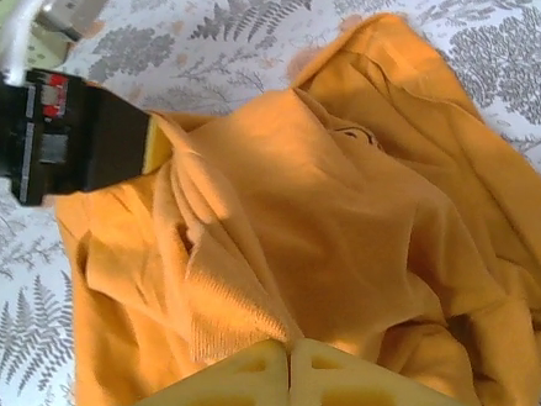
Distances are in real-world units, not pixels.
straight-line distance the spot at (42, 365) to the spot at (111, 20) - 41.7 cm
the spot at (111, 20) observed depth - 60.2 cm
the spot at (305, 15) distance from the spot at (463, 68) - 17.2 cm
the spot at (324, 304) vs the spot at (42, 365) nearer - the spot at (324, 304)
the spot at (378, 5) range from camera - 42.3 cm
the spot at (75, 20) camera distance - 24.5 cm
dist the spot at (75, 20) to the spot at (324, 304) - 18.9 cm
